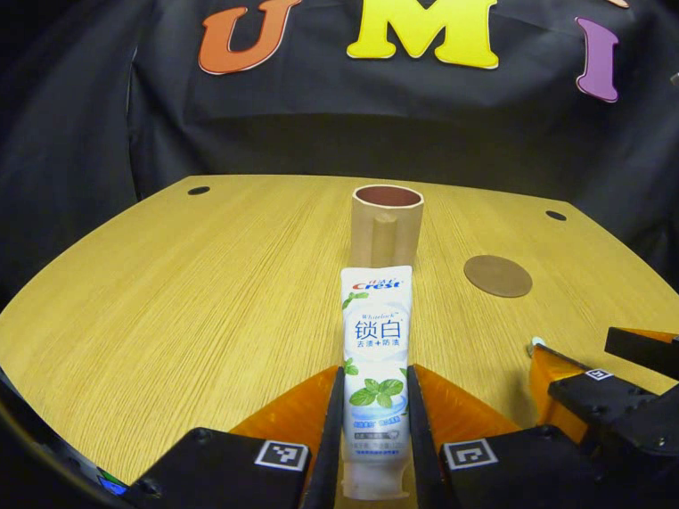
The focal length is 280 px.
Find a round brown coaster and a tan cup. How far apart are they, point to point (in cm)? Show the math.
Round brown coaster: at (493, 273), depth ≈ 33.6 cm
Tan cup: at (374, 239), depth ≈ 27.3 cm
Gap in the image plane ≈ 15.4 cm
Depth gap = 33.6 − 27.3 = 6.3 cm
Straight-line distance = √(gap in the image plane² + depth gap²) = √(15.4² + 6.3²) = 16.6 cm
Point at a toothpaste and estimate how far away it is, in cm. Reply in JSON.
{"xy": [374, 286], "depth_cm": 14.1}
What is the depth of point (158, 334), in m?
0.201
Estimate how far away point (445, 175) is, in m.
0.644
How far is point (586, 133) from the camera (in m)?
0.524
